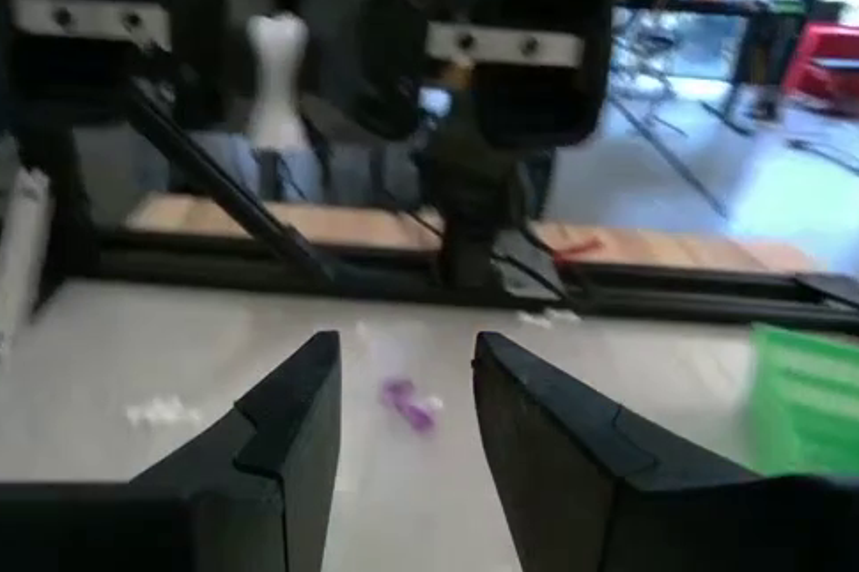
Q: Which way, up or down in the wrist camera picture, should the jaws move so they point straight at the green basket @ <843, 397>?
A: Down
Q: Determine the axial distance between the fingertips and the green basket @ <843, 397>. No need to be exact.
A: Roughly 252 mm
Q: Where does the green basket @ <843, 397> sit, left or right, with respect to the gripper?
A: Right
